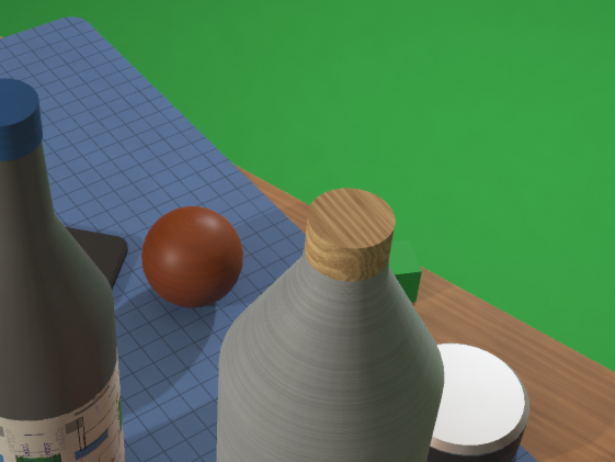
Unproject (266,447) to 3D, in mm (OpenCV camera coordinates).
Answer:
(-15, 80, 434)

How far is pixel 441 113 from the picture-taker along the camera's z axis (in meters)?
2.069

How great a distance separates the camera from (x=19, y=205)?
470 mm

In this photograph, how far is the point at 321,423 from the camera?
0.422 m

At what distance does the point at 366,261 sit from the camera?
39.8 cm

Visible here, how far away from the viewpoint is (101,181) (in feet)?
2.858

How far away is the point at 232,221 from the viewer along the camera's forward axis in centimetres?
85.0

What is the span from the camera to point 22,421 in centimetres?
52.8

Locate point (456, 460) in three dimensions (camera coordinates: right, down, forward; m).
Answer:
(0.086, 0.133, 0.682)

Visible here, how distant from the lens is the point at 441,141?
6.608 feet

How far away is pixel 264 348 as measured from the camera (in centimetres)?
42.8

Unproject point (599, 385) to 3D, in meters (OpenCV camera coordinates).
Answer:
(0.189, 0.100, 0.764)
